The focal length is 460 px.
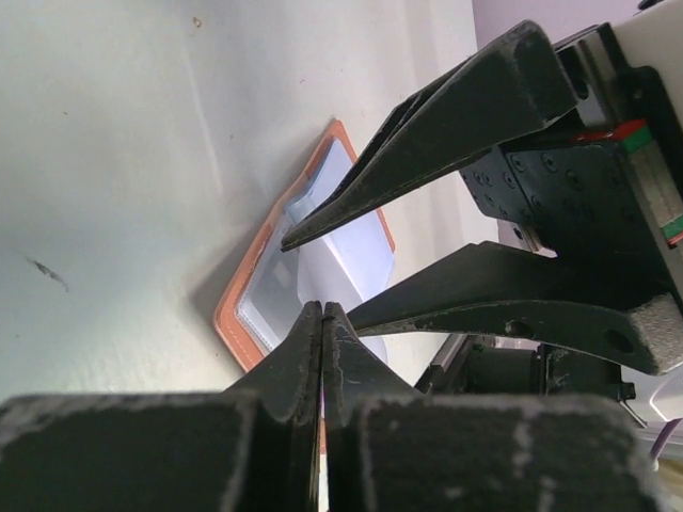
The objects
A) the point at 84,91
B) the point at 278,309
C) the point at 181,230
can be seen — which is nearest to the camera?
the point at 84,91

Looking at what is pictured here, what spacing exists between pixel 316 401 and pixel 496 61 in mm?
81

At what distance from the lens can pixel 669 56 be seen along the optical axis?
98 millimetres

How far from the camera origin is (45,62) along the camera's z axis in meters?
0.131

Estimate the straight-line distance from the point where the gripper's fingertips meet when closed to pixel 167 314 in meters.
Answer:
0.059

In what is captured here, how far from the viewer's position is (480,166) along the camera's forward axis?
0.565 feet

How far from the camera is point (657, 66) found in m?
0.100

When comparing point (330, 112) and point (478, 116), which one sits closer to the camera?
point (478, 116)

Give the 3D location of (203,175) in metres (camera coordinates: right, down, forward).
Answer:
(-0.056, -0.032, 0.182)

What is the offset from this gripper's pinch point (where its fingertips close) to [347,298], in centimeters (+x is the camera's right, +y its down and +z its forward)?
(0.9, 0.5, 10.3)

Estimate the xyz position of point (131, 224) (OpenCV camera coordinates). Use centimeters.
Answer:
(-7.1, -1.1, 15.3)

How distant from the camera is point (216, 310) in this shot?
0.176 meters

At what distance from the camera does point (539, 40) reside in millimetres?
97

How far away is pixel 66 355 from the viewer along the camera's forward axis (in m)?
0.132

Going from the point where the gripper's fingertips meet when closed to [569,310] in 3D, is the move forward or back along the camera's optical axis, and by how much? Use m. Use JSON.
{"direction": "back", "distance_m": 0.021}

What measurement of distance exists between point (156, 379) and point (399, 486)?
0.149m

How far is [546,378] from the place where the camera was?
0.417 metres

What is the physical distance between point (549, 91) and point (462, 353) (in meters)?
0.382

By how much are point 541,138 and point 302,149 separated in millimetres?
140

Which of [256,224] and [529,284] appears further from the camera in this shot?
[256,224]

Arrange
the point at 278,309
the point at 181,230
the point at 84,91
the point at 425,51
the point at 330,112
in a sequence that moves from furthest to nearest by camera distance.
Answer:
the point at 425,51
the point at 330,112
the point at 278,309
the point at 181,230
the point at 84,91

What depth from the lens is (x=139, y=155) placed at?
157 millimetres

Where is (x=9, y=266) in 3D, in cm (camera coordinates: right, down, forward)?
(-9.0, 0.3, 12.0)

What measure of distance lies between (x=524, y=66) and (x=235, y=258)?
5.35 inches

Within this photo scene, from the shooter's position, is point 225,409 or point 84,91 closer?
point 225,409

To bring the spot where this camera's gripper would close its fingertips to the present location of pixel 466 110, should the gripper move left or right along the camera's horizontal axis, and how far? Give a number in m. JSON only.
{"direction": "right", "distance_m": 0.037}

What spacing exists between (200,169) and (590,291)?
143 millimetres
